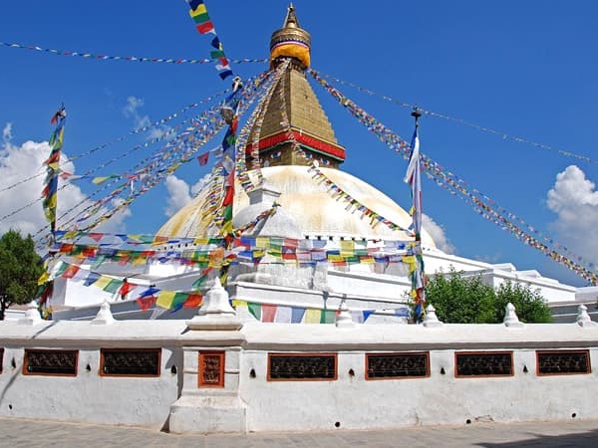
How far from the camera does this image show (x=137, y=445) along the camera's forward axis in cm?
741

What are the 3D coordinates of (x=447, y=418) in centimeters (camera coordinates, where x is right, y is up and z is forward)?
(241, -318, 932)

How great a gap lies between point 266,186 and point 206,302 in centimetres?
1516

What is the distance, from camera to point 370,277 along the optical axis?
85.6ft

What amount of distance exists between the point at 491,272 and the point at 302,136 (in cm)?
1711

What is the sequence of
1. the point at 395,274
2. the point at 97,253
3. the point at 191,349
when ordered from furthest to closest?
1. the point at 395,274
2. the point at 97,253
3. the point at 191,349

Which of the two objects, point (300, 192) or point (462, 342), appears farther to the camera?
point (300, 192)

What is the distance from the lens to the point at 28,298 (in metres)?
27.2

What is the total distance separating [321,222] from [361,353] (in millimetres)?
20550

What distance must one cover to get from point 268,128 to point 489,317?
26.0 metres

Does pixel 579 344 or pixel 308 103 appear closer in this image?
pixel 579 344

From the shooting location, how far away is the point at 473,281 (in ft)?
73.2

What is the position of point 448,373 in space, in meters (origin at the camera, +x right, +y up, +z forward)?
(2.49, -2.49, 9.50)

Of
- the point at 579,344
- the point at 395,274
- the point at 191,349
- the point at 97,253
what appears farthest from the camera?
the point at 395,274

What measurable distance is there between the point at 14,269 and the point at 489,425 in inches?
950

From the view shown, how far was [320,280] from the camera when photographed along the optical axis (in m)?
20.0

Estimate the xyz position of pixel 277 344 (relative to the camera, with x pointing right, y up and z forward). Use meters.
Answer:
(-0.33, -1.86, 8.80)

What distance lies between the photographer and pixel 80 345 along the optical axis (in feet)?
30.6

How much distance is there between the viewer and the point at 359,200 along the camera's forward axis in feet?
108

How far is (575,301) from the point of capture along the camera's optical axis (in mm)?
26309

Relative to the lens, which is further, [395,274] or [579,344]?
[395,274]

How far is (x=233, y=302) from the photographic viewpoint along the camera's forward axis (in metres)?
16.5

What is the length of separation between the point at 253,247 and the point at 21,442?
32.7 feet
